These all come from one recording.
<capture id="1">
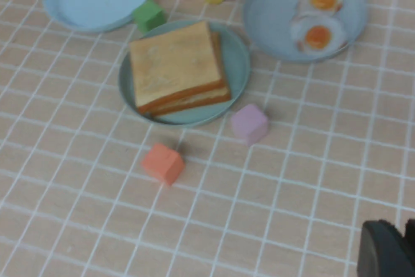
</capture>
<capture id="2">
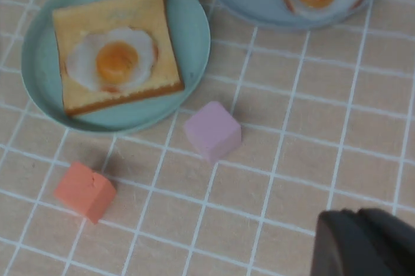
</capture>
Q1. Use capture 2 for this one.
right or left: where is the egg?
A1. Left.

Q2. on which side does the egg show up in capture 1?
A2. Right.

